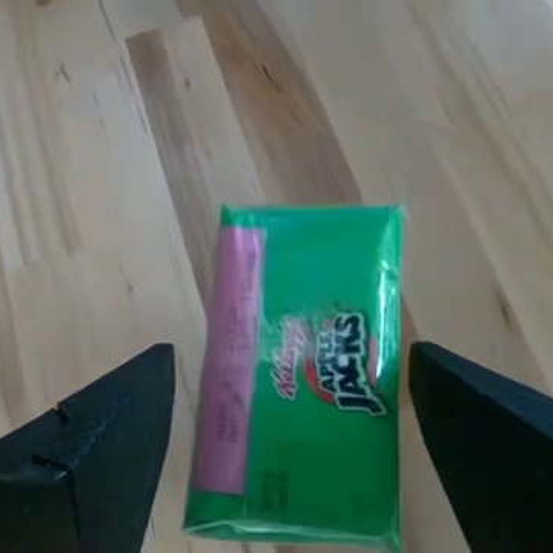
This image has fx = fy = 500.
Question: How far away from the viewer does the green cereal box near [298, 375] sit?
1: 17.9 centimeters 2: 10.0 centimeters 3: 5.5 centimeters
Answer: 2

